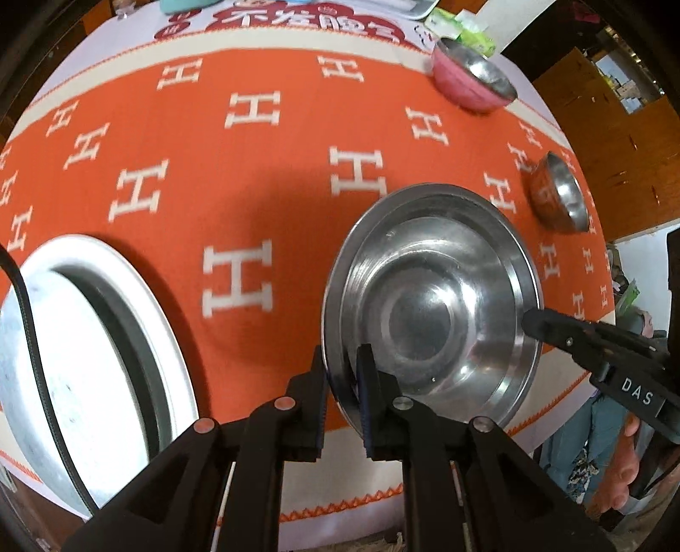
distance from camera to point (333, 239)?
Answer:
7.0 inches
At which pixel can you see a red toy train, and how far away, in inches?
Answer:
There isn't a red toy train in this view.
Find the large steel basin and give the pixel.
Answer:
(429, 305)
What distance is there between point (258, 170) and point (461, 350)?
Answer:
7.7 inches
